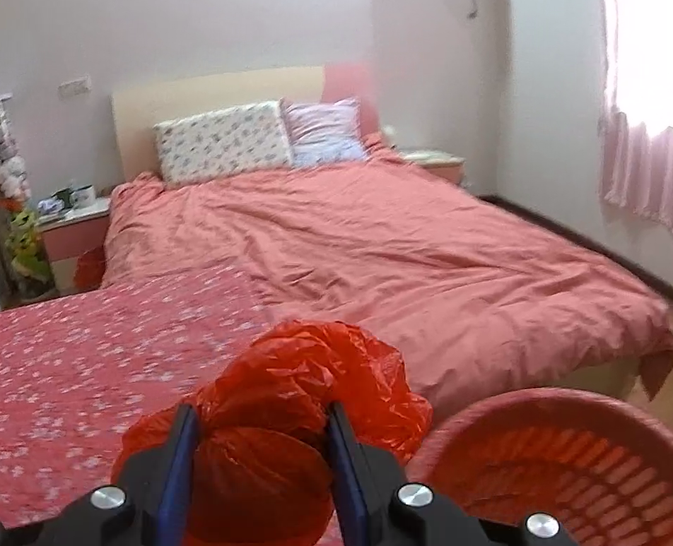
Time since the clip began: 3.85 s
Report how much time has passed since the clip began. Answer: 3.85 s
What's the range from the camera to the pink plastic basket at (617,485)? (Unit: inches) Answer: 12.2 inches
Figure out whether the nightstand at (73,231) or the point at (466,184) is nearer the camera. Answer: the nightstand at (73,231)
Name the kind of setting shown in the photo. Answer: a bedroom
Estimate how far from the lens the pink quilt at (370,259) is. (Unit: inches) Answer: 47.5 inches
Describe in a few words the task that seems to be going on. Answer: handling a red bag near a basket
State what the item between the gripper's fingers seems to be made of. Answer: It seems to be made of thin, crinkly plastic.
How far is the spot at (285,414) from me, looking through this camera? (Unit: inches) Answer: 4.2 inches
